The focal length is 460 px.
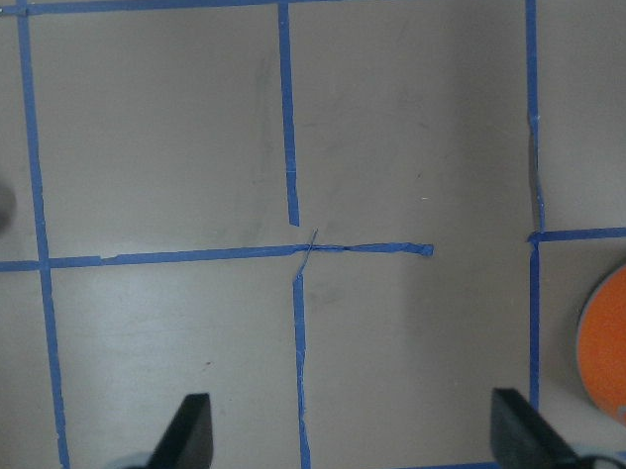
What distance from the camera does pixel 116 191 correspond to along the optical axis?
44.3 cm

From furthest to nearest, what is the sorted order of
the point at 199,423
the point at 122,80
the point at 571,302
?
the point at 571,302 → the point at 122,80 → the point at 199,423

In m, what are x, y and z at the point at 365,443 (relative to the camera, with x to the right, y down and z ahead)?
(0.054, 0.214, 0.470)

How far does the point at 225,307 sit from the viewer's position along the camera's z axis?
455 mm

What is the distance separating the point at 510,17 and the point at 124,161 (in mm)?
397

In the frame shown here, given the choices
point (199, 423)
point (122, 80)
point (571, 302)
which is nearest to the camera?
point (199, 423)

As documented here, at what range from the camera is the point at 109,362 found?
455 mm

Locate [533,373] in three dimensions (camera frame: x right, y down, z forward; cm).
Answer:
(22.5, 14.2, 46.9)

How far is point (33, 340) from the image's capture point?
451 millimetres

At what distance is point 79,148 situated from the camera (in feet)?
1.441

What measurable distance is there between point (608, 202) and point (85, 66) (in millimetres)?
527

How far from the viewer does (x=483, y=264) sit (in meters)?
0.460

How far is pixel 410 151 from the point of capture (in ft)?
1.475

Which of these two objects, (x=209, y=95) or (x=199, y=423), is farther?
(x=209, y=95)

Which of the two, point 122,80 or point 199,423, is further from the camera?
point 122,80

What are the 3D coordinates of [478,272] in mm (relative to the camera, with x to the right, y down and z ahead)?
(166, 38, 460)

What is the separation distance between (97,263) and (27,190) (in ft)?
0.315

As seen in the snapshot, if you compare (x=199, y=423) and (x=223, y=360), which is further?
(x=223, y=360)

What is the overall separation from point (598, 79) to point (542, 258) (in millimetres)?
184

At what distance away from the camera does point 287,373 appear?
462 millimetres

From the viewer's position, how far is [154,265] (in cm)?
44.9

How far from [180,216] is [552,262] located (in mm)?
372

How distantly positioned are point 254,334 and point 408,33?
1.083 feet
